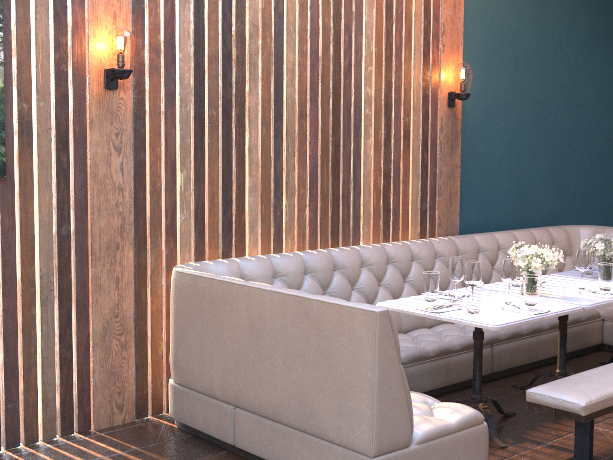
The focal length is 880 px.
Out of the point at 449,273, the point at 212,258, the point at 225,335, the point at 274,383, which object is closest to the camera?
the point at 274,383

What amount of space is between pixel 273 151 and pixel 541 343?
90.0 inches

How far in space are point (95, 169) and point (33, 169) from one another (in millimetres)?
330

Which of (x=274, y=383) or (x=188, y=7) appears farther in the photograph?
(x=188, y=7)

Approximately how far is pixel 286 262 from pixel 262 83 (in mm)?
1076

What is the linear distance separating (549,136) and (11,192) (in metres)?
4.65

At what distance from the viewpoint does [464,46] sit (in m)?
6.54

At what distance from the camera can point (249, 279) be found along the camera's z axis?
16.6 feet

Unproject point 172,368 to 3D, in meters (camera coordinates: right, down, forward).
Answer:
(-0.71, 0.73, 4.71)

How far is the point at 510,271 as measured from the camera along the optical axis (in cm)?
466

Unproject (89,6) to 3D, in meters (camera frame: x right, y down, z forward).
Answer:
(-1.10, -1.14, 4.50)

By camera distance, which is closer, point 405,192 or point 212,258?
point 212,258

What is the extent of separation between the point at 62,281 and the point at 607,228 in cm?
454

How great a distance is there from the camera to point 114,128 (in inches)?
183

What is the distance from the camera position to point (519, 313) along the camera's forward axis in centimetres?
447

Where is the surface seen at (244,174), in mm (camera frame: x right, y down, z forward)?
(-366, -329, 5239)

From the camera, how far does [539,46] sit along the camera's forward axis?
7.16m

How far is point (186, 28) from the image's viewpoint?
193 inches

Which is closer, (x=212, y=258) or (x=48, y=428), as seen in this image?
(x=48, y=428)

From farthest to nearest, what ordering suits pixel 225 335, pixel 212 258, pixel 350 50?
pixel 350 50 > pixel 212 258 > pixel 225 335

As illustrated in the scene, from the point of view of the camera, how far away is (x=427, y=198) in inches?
249

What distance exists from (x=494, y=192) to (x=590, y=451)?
3046 millimetres

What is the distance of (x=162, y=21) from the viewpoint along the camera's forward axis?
15.8 feet
